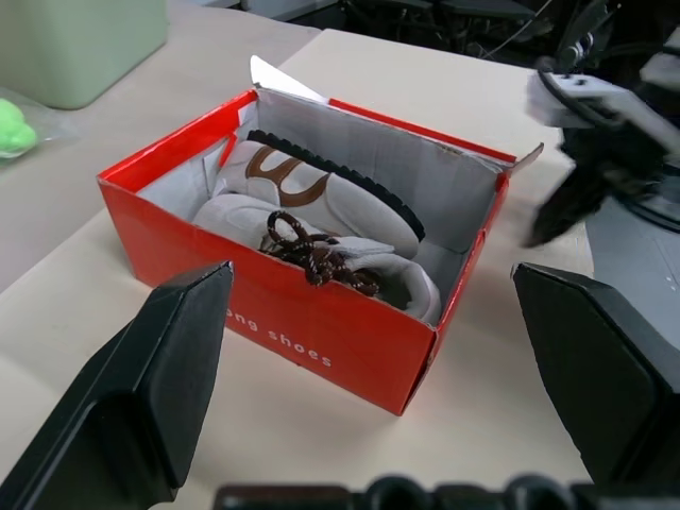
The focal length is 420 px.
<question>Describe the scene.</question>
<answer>An open red box holding a pair of pale shoes with brown details and dark brown laces sits on a light-coloured tabletop. The black jaws of a gripper reach in from either side of the view. A pale green container and a bright green object are at the left, and dark robotic equipment with cables is at the right.</answer>
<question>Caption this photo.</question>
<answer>Pair of shoes in an open red box</answer>
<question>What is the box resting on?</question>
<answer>A light cream tabletop</answer>
<question>What's the camera's distance to the shoes located at (320, 219)?</question>
<answer>273 mm.</answer>
